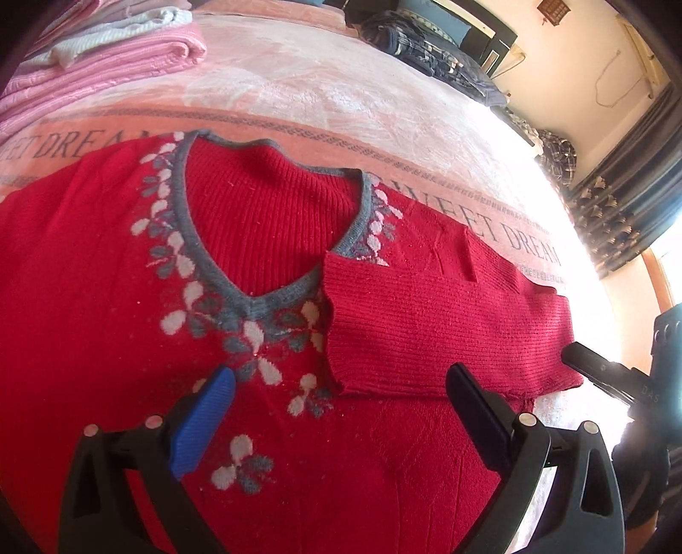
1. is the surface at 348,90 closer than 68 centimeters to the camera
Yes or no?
Yes.
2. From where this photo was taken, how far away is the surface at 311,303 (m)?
0.143 meters.
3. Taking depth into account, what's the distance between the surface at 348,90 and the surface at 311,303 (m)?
0.359 meters.
